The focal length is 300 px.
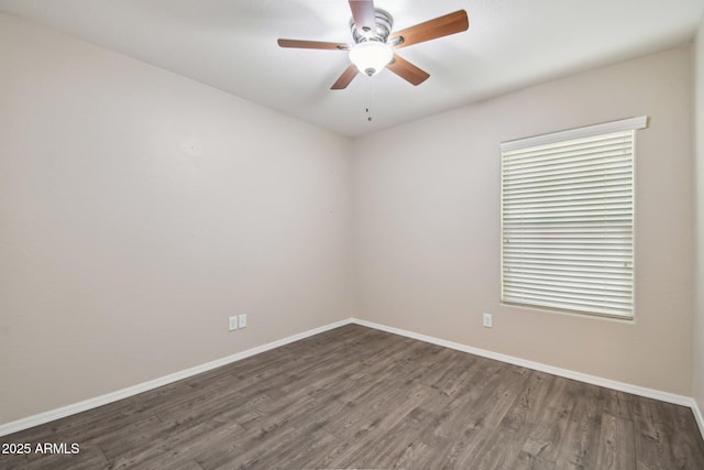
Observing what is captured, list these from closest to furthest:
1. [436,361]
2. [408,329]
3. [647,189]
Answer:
[647,189]
[436,361]
[408,329]

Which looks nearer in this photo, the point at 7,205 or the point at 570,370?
the point at 7,205

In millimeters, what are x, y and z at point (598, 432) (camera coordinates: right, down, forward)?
(1567, 1250, 1916)

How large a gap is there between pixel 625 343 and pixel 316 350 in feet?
8.91

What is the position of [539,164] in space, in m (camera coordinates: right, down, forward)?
(1.72, -0.65, 2.77)

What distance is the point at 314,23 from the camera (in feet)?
6.47

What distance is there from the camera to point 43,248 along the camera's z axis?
201 cm

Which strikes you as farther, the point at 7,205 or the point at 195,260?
the point at 195,260

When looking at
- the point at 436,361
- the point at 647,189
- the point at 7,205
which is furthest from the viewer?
the point at 436,361

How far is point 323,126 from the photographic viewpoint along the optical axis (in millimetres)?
3816

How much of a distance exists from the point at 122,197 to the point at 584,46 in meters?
3.61

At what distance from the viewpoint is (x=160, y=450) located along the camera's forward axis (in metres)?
1.76

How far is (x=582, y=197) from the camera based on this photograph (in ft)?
8.34

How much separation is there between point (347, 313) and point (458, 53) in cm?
328

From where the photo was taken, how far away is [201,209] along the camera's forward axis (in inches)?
109

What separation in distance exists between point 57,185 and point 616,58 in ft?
13.7

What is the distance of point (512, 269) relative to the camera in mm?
2943

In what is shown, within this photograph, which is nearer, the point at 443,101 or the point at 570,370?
the point at 570,370

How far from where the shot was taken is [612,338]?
7.96 feet

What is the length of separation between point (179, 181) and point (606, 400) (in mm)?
3839

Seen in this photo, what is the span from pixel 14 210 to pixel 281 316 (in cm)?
228

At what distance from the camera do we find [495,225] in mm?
3012

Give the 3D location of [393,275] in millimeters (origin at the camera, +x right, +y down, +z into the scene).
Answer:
(528, 521, 3863)
